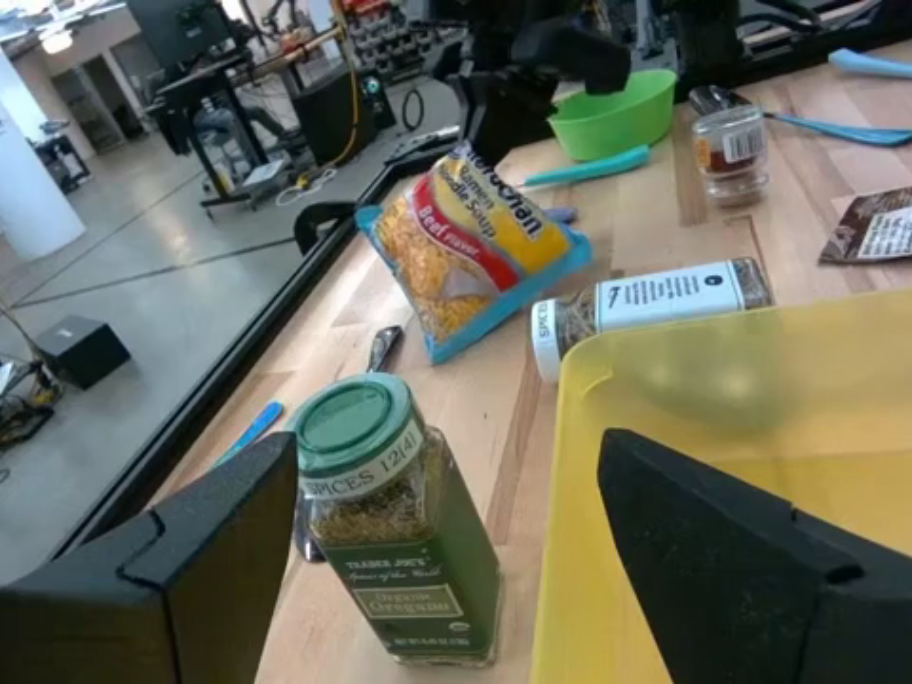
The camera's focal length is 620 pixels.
What's the z-distance of the yellow ramen packet from the camera? around 402 millimeters
Robot, how far forward along the approach axis is the green-lidded jar located at <398, 529> from your fingertips? around 66 millimeters
How far apart are the jaw tips and the spice jar located at <715, 287>? around 226 millimeters
